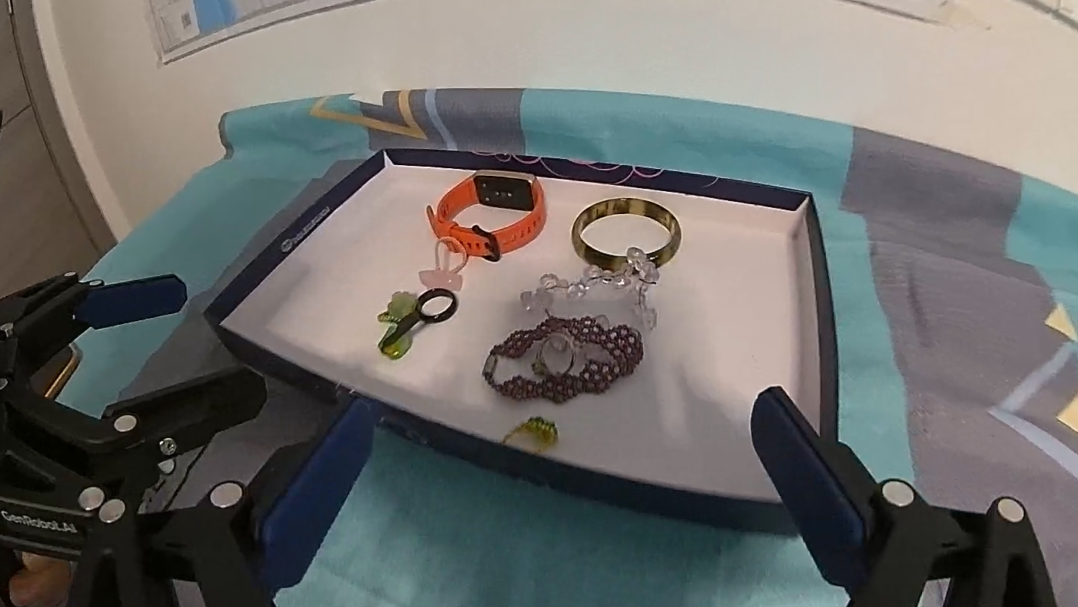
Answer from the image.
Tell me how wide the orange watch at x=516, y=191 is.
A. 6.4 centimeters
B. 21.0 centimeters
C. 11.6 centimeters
A
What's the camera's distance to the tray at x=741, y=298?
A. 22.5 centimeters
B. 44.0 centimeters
A
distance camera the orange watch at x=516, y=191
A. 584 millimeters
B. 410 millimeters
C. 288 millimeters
C
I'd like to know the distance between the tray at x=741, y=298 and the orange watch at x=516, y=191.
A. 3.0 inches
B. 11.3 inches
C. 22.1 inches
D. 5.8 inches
D
